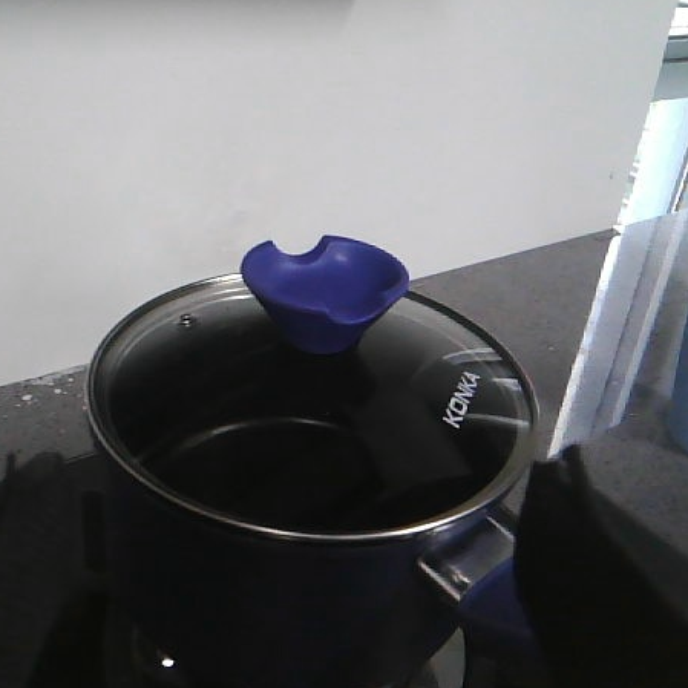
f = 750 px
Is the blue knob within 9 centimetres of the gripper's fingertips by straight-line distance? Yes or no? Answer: No.
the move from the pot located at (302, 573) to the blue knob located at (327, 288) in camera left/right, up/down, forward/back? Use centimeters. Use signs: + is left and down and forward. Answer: (-0.9, -8.8, +4.4)
